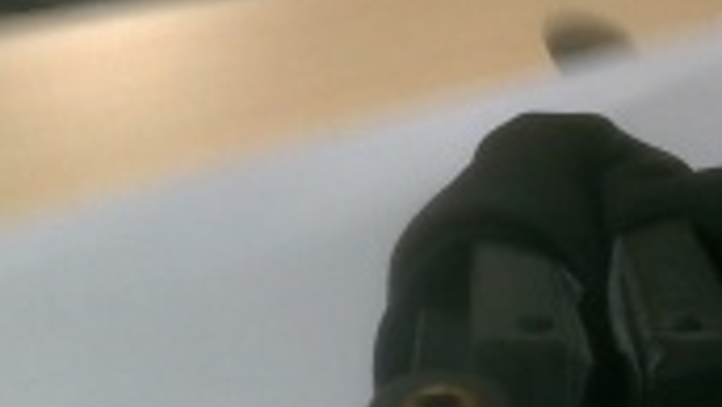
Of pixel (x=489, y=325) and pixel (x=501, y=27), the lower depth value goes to pixel (x=489, y=325).
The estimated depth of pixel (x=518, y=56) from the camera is thirty-nine centimetres.
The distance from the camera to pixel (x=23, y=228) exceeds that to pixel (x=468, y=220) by sixteen centimetres.
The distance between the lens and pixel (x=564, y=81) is thirty-five centimetres.
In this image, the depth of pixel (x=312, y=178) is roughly thirty centimetres.
